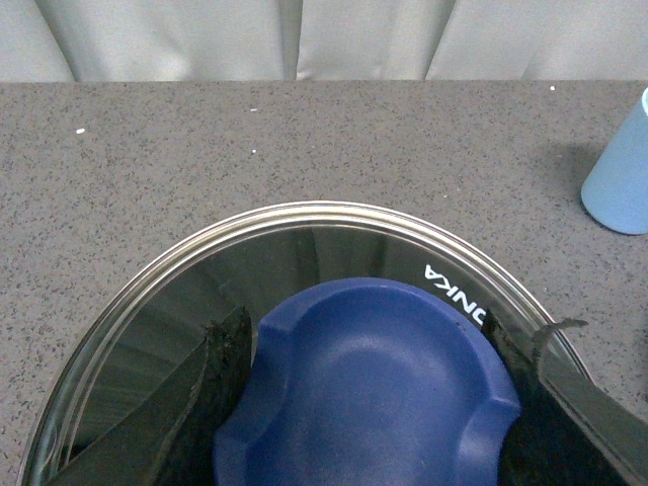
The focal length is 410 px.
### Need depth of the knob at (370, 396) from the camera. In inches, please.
Roughly 3.3 inches.

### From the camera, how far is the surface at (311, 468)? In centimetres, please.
Roughly 7.4 centimetres.

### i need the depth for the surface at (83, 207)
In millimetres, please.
Roughly 276 millimetres.

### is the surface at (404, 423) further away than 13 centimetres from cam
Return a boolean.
False

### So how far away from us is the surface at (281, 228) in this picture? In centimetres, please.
Roughly 15.5 centimetres.

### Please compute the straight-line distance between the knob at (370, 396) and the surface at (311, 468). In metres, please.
Roughly 0.018 metres.

